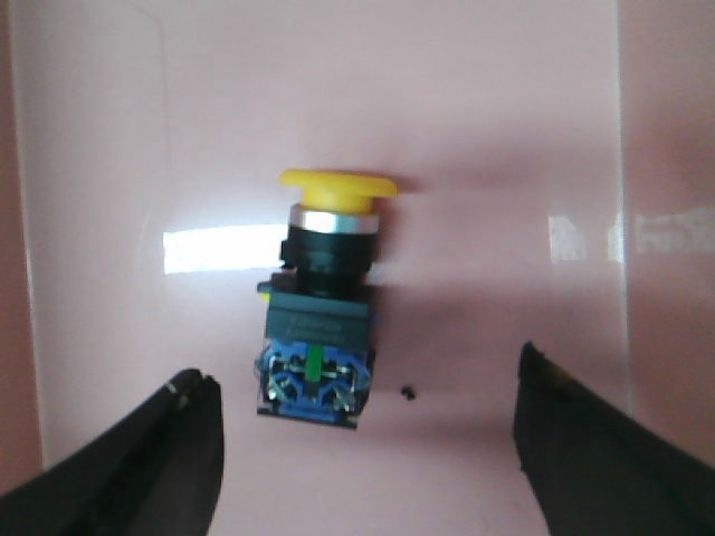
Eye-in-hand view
gripper line to the yellow-capped push-button switch at column 336, row 192, vertical (wrist cam) (centimeters): up: 3.0
jaw tips to the yellow-capped push-button switch at column 336, row 192 forward along the gripper's axis (centimeters): 6.3
